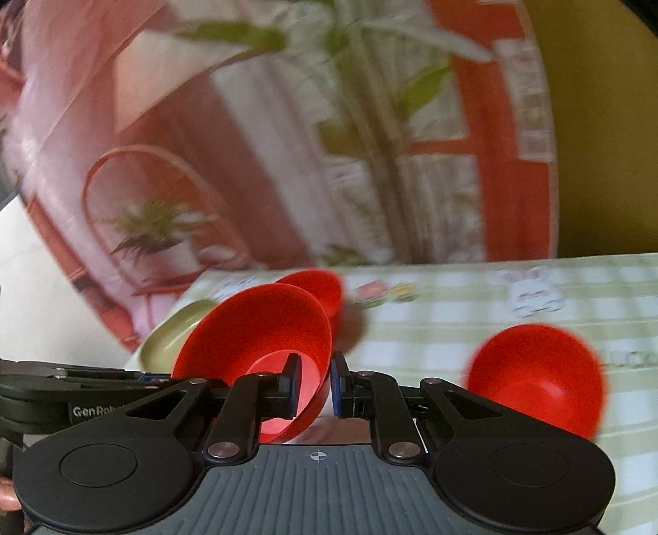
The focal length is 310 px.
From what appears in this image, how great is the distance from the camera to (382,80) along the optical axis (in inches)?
11.62

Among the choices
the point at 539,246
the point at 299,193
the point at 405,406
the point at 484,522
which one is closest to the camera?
the point at 484,522

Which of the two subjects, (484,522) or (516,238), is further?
(516,238)

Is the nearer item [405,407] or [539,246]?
[405,407]

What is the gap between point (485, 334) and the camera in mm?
283

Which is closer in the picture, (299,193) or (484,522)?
(484,522)

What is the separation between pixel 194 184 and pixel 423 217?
381 mm

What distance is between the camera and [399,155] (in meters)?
0.360

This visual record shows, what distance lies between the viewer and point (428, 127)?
31.9 cm

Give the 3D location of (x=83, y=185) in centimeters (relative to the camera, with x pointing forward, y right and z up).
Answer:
(52.5, -52.7, 23.0)

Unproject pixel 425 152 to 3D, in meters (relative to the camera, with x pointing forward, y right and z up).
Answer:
(0.343, 0.138, 0.168)

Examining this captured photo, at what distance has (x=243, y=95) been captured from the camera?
1.151 feet

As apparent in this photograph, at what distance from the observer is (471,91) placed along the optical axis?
10.52 inches

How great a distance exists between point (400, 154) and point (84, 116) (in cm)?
58.1

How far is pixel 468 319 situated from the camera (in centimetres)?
30.8

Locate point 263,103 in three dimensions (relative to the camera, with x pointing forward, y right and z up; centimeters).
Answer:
(35.6, -6.9, 24.4)

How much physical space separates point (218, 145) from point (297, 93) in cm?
15.4

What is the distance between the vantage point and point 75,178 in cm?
51.3

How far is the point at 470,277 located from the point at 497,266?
0.047 metres

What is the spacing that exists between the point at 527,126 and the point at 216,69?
1.323 feet

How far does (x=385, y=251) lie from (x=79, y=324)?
3.736ft

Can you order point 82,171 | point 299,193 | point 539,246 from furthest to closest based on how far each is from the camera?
1. point 82,171
2. point 299,193
3. point 539,246

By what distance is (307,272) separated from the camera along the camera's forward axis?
0.401 m
